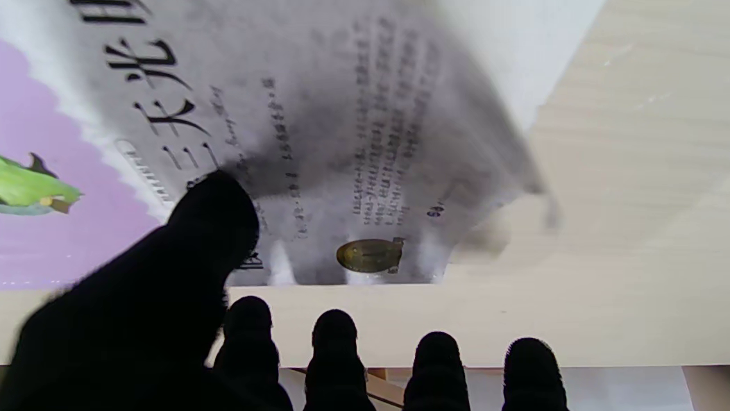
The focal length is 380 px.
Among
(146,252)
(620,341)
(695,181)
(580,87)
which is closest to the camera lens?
(146,252)

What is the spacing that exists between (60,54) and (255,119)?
4.6cm

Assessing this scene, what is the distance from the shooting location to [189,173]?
12.0 centimetres

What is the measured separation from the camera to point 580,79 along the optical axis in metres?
0.096

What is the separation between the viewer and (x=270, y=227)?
15.0 centimetres

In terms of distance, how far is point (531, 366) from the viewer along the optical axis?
0.369 feet

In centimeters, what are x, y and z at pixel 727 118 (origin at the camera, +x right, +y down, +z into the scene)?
(10.4, -2.5, 10.8)

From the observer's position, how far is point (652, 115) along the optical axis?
106mm

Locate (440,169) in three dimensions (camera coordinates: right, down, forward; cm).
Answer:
(2.5, -1.2, 12.4)

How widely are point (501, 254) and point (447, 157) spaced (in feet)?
0.250

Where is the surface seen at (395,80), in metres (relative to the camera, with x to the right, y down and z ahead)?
(0.008, -0.031, 0.094)

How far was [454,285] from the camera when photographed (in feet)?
0.667

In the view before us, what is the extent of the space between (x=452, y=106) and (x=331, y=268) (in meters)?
0.106

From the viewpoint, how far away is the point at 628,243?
16.8 centimetres

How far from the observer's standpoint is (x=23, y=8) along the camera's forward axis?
77 millimetres

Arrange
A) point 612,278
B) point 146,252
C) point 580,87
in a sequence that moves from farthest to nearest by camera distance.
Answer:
1. point 612,278
2. point 580,87
3. point 146,252

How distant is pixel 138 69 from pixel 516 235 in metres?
0.145

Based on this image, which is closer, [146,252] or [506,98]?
[146,252]

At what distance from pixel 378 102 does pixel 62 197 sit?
118mm

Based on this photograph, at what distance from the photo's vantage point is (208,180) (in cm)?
11.9

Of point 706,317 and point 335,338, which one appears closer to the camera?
point 335,338

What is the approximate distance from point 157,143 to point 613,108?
0.424ft

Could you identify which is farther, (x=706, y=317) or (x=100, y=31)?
(x=706, y=317)
